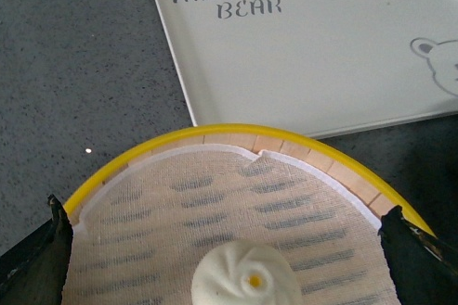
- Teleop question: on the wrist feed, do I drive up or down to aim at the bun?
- Down
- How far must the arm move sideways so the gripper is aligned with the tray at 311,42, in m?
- Right by 0.122 meters
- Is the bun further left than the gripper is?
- Nope
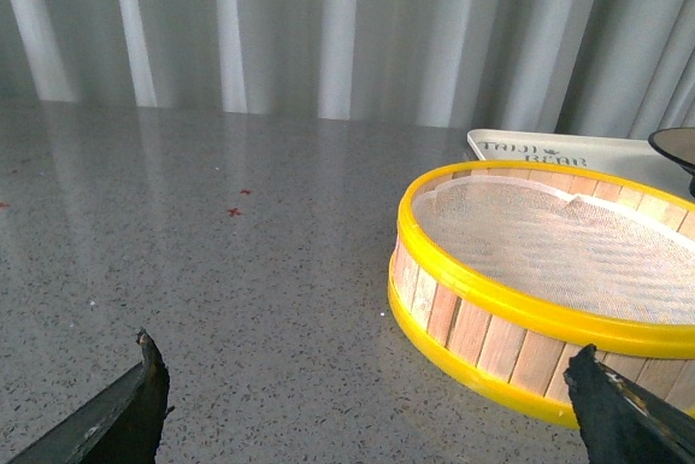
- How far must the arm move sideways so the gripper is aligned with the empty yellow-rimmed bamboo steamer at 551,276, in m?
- Right by 0.143 meters
